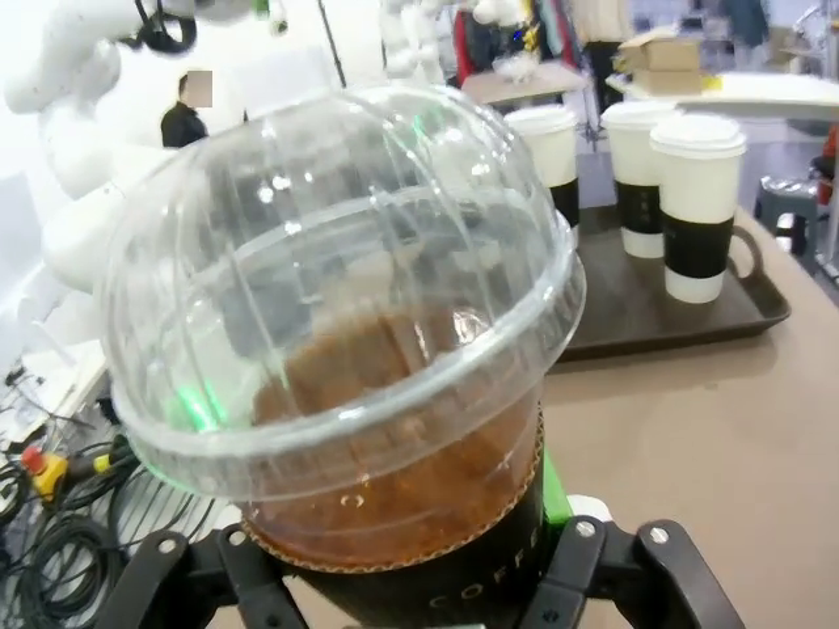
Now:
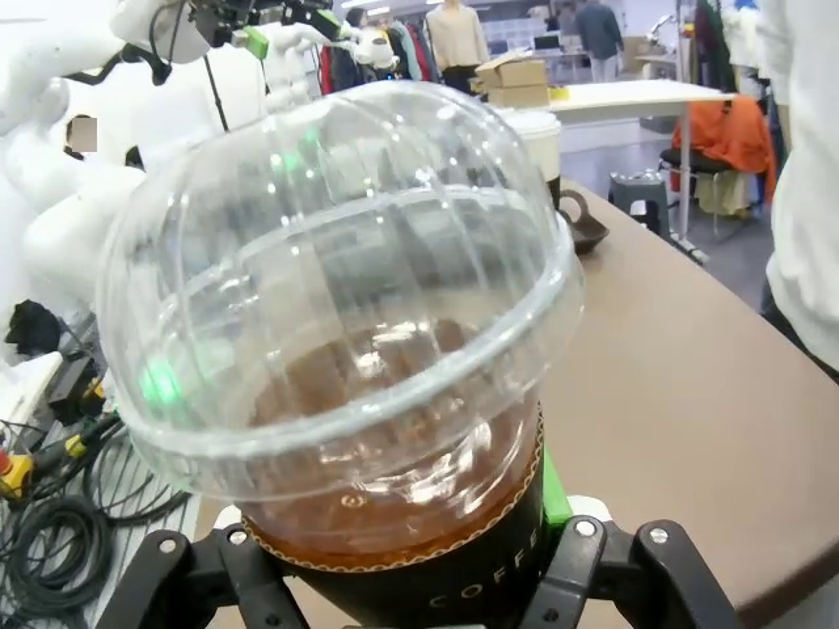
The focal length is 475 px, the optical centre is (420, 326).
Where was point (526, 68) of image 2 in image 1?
[677, 50]
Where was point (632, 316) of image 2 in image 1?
[812, 475]
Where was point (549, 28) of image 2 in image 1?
[693, 9]
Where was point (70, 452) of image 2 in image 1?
[98, 469]
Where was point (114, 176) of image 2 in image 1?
[153, 163]
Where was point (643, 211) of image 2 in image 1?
[789, 225]
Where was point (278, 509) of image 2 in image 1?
on the gripper
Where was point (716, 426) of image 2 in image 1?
out of view
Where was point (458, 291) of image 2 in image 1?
moved
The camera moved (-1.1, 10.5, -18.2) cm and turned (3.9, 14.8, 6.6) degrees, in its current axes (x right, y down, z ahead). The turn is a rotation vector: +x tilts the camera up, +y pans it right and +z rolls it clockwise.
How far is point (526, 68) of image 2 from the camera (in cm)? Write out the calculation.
Match in image 1: (677, 50)
Lens distortion: too large to triangulate
Depth by eye ≈ 155.6 cm
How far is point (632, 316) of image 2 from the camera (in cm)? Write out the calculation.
Match in image 1: (812, 475)
Lens distortion: too large to triangulate
Depth by eye ≈ 47.4 cm
